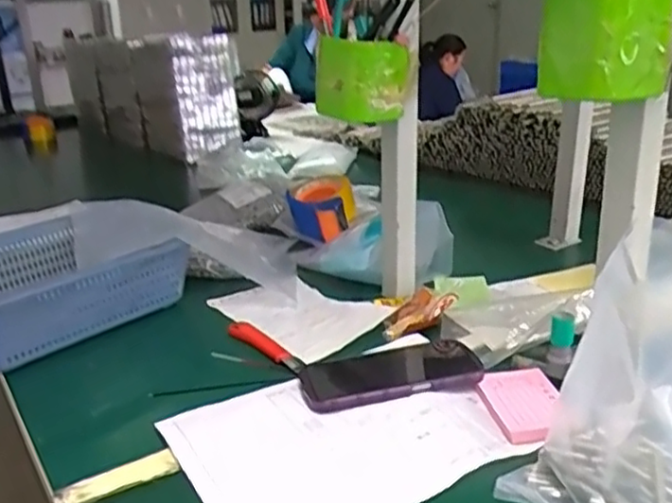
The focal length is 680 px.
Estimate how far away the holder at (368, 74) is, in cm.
71.2
